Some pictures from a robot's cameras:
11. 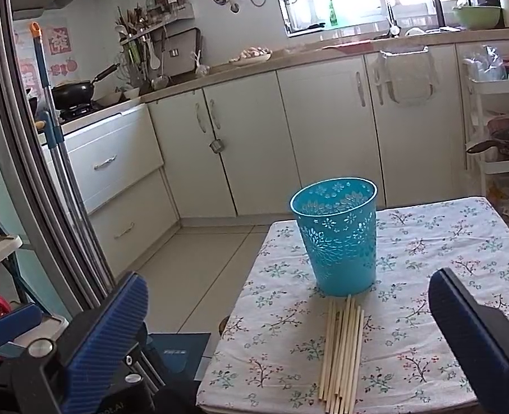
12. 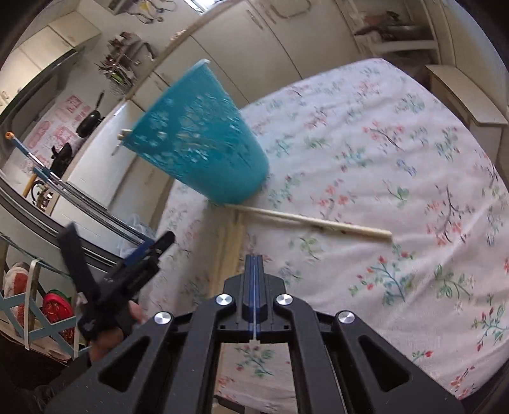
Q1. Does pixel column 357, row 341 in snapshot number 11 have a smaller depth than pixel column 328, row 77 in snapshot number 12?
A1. No.

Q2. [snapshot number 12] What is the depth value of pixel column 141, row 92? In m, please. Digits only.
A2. 1.0

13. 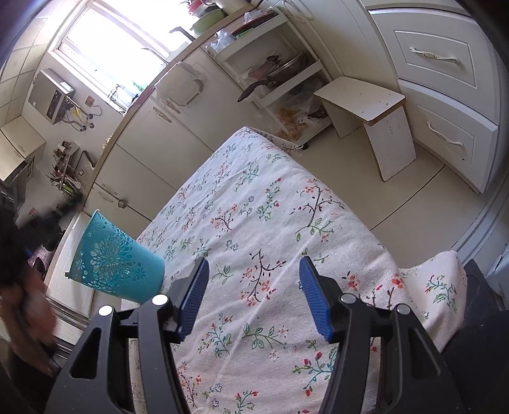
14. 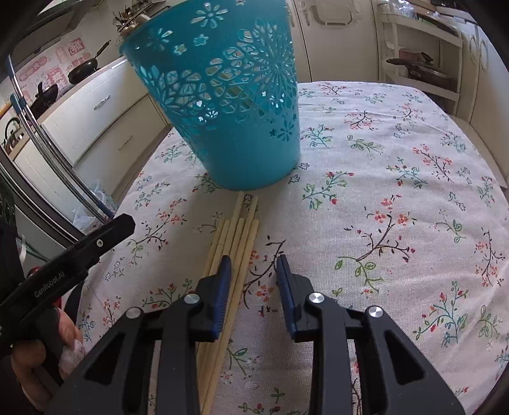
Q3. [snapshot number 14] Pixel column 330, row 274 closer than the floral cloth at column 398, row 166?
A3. Yes.

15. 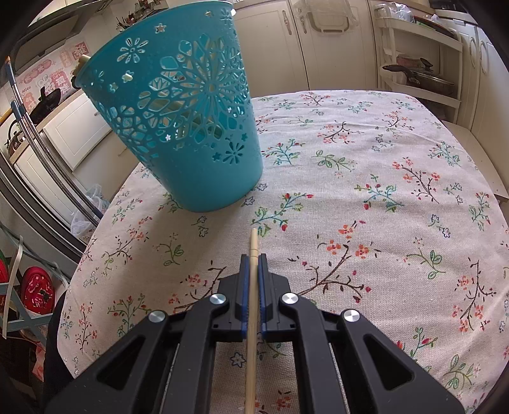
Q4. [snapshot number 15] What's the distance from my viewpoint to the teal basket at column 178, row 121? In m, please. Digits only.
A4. 0.1

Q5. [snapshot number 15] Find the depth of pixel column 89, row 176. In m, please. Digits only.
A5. 0.8

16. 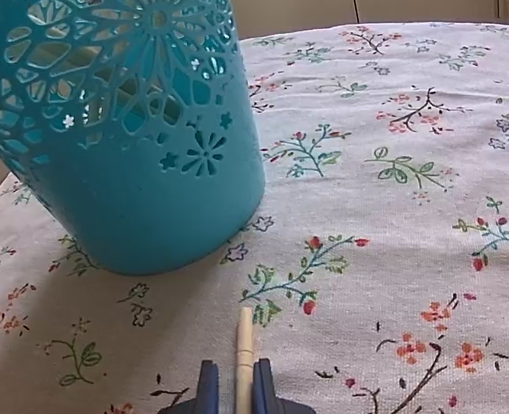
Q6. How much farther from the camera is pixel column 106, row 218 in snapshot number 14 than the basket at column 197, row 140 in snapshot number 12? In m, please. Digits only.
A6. 0.4

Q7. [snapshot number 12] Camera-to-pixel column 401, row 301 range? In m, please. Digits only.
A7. 0.1

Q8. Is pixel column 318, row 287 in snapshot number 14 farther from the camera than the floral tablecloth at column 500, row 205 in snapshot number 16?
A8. No.

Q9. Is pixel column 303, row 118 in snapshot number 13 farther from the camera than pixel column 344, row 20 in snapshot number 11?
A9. No.

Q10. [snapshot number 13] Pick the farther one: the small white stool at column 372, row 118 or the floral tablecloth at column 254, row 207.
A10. small white stool

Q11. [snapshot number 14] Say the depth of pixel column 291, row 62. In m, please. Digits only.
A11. 0.1

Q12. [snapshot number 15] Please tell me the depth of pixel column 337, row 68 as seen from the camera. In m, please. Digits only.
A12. 0.7

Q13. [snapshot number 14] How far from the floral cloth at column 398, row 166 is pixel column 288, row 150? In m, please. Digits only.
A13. 0.1

